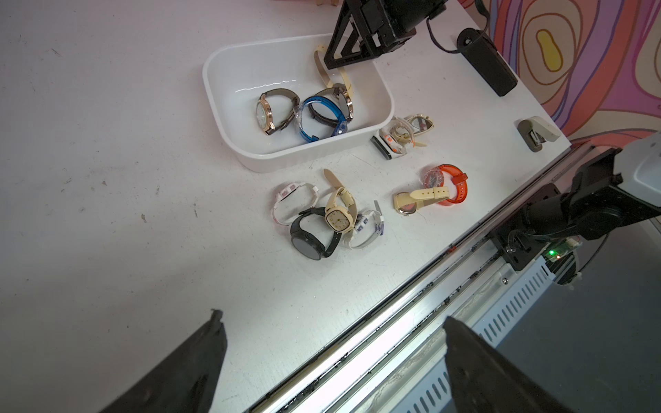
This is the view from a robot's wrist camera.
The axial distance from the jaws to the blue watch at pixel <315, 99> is 32 cm.
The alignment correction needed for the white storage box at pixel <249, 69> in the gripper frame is 12 cm left and 10 cm up.
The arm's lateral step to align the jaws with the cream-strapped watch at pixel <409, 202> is 11 cm right.
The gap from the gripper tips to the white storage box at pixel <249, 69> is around 36 cm.
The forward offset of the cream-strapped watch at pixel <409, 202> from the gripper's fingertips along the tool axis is 24 cm.
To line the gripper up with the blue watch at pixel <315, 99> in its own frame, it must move 6 cm up.
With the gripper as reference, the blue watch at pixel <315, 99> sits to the left.
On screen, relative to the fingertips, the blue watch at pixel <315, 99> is higher.
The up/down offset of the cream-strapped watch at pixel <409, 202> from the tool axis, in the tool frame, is 6 cm down.
